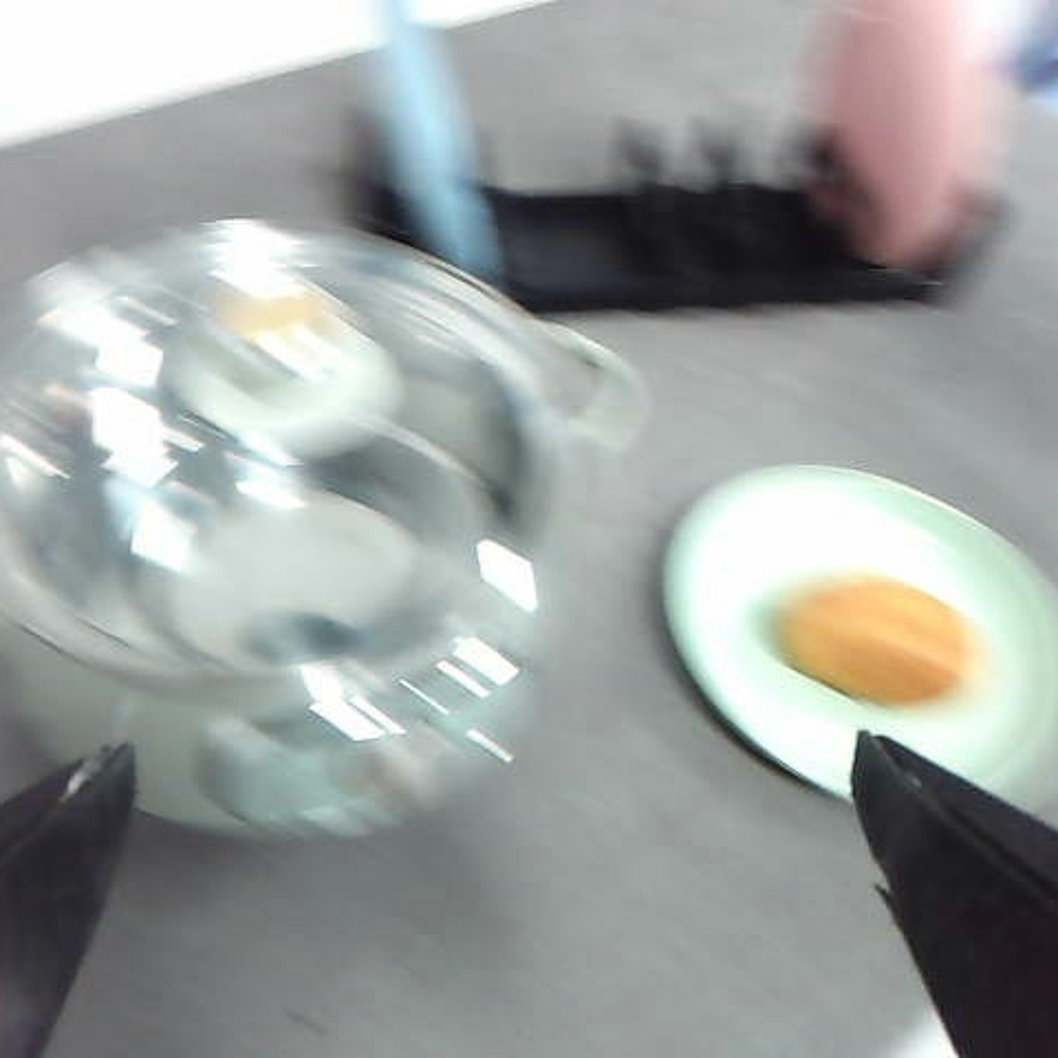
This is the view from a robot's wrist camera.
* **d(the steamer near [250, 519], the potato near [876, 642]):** 30.8 centimetres
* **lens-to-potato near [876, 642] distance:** 47.7 centimetres
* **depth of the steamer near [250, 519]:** 49.4 centimetres
